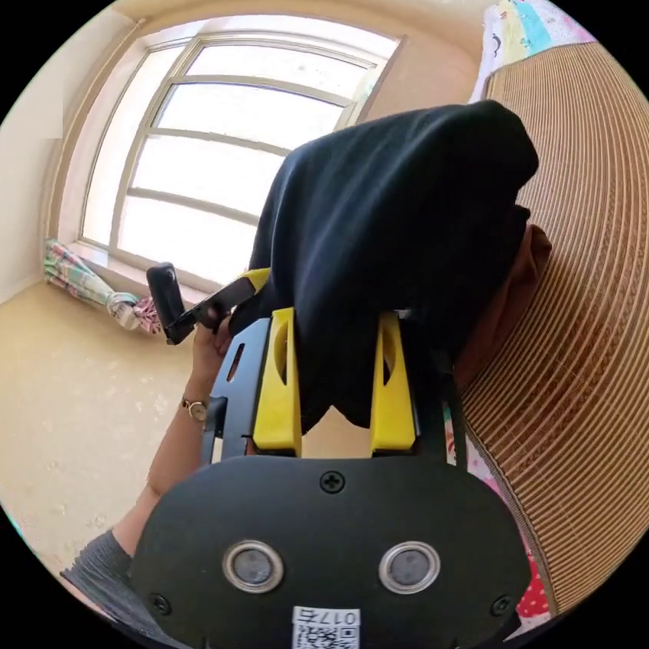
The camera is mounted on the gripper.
depth at pixel (227,141) (cm) = 77
dist pixel (199,173) to pixel (197,273) (cm) = 54
depth at pixel (210,175) (cm) = 84
sensor-to-pixel (235,205) distance (cm) = 91
pixel (189,245) ↔ pixel (167,250) distance (cm) = 16
camera range to pixel (167,250) (cm) = 97
pixel (189,245) depth (cm) = 97
